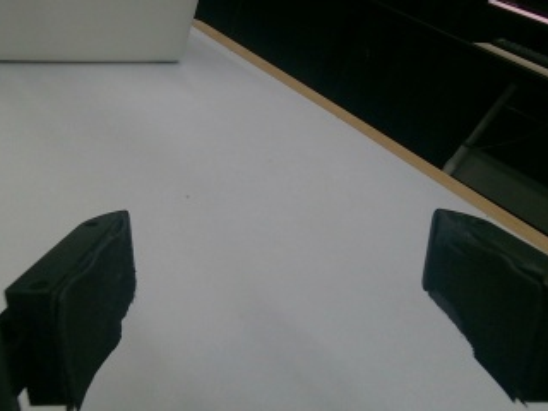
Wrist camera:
nearer to lens (the surface at [504, 329] / the surface at [291, 298]) ... surface at [504, 329]
the surface at [218, 238] distance to camera (millimeters) ... 231
camera-to-surface at [208, 369] distance (millimeters) ... 164
